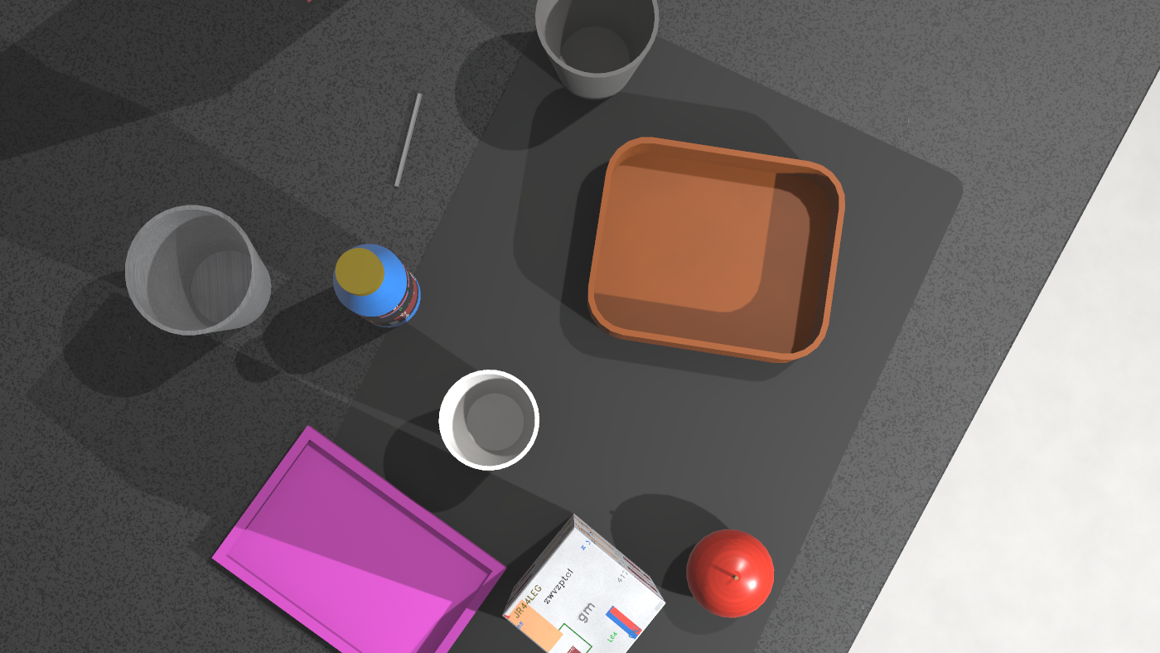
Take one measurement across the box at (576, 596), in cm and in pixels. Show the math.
Actual size ≈ 7.9 cm
Edge pixels: (534, 562), (632, 642)
Size in pixels = √((632 - 534)² + (642 - 562)²) = 127 px
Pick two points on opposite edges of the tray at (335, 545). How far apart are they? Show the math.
Actual size ≈ 18.0 cm
Edge pixels: (260, 491), (459, 634)
Size in pixels = √((459 - 260)² + (634 - 491)²) = 245 px
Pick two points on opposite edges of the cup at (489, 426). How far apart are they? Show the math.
Actual size ≈ 7.0 cm
Edge pixels: (489, 370), (489, 470)
Size in pixels = 470 - 370 = 100 px
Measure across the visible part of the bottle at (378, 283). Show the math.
Actual size ≈ 4.6 cm
Edge pixels: (358, 314), (396, 257)
Size in pixels = √((396 - 358)² + (314 - 257)²) = 69 px
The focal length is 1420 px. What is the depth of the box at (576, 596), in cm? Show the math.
Distance = focal length × actual size / size in pixels = 1420 × 7.9 / 127 = 88.3 cm
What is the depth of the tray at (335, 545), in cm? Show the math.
Distance = focal length × actual size / size in pixels = 1420 × 18.0 / 245 = 104.3 cm
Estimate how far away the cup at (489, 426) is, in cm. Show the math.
Distance = focal length × actual size / size in pixels = 1420 × 7.0 / 100 = 99.4 cm
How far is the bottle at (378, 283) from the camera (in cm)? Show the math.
Distance = focal length × actual size / size in pixels = 1420 × 4.6 / 69 = 94.7 cm
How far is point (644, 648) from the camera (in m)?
1.044
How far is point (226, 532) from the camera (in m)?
1.050
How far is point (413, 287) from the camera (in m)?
1.019
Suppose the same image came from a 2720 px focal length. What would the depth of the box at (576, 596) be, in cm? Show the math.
Distance = focal length × actual size / size in pixels = 2720 × 7.9 / 127 = 169.2 cm
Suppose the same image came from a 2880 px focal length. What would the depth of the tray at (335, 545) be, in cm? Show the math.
Distance = focal length × actual size / size in pixels = 2880 × 18.0 / 245 = 211.6 cm
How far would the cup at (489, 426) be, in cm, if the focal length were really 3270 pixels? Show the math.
Distance = focal length × actual size / size in pixels = 3270 × 7.0 / 100 = 228.9 cm
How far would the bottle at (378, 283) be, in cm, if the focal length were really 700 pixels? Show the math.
Distance = focal length × actual size / size in pixels = 700 × 4.6 / 69 = 46.7 cm
